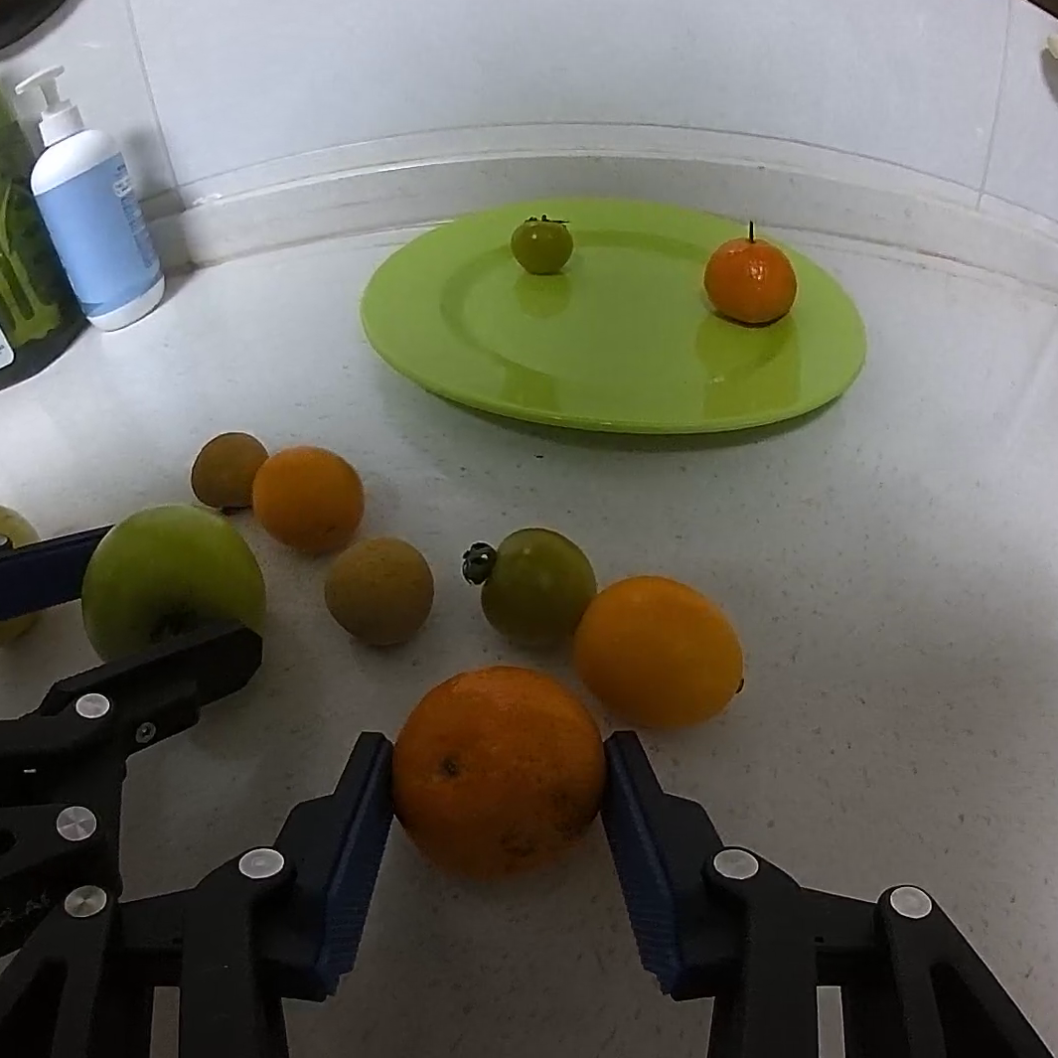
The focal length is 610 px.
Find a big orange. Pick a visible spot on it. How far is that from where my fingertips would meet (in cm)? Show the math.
Where the fingertips would meet: at (501, 754), depth ≈ 12.9 cm
Big orange: at (499, 770), depth ≈ 10.1 cm
Ahead = object depth − fingertip depth = 10.1 − 12.9 = -2.8 cm
Right of the fingertips ≈ -0.1 cm
Down from the fingertips ≈ -0.5 cm
Straight-line distance = √(ahead² + right² + down²) = √((-2.8)² + (-0.1)² + (-0.5)²) = 2.8 cm
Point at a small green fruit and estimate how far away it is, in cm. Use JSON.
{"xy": [540, 245], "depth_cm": 26.4}
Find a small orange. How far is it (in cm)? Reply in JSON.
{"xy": [749, 280], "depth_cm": 22.0}
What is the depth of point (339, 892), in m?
0.07
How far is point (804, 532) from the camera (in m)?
0.18
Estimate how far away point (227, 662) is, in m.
0.13
